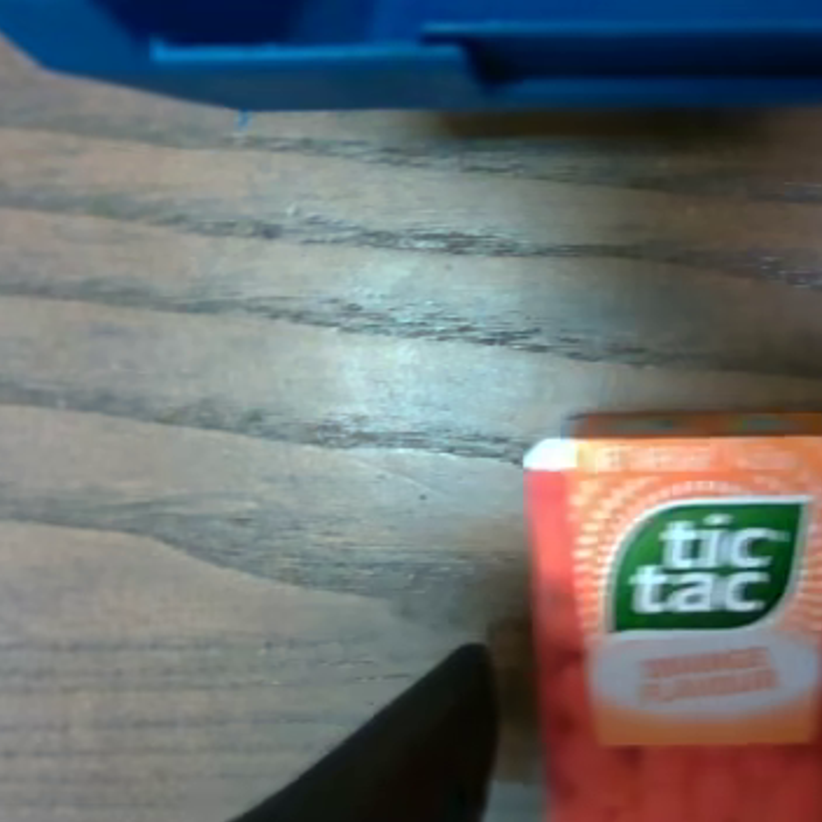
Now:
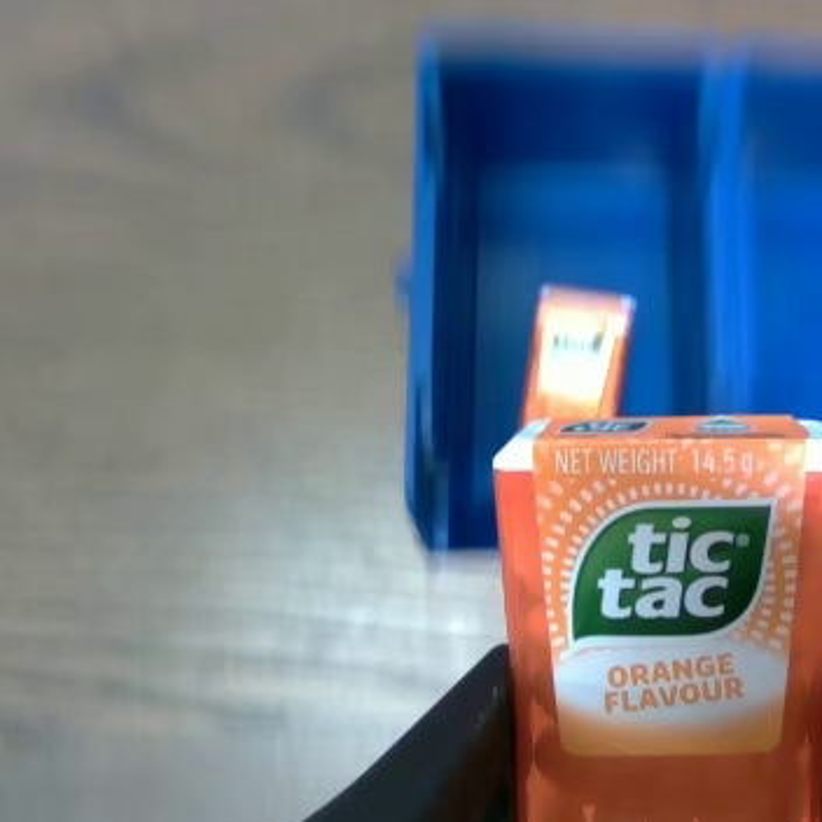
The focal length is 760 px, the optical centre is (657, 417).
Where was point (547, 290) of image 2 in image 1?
out of view
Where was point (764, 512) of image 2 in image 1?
moved
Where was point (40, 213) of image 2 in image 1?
out of view
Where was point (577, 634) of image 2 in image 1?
moved
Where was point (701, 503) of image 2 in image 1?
moved
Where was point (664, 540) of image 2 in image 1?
moved
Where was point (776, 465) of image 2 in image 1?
moved
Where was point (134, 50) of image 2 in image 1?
out of view
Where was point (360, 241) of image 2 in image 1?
out of view
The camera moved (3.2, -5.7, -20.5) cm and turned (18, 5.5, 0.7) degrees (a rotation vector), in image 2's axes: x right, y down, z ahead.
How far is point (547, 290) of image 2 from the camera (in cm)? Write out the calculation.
Match in image 1: out of view, so can't triangulate
Estimated depth ~ 31.3 cm
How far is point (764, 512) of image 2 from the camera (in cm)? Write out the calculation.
Match in image 1: it moved, so can't triangulate
Estimated depth ~ 7.7 cm
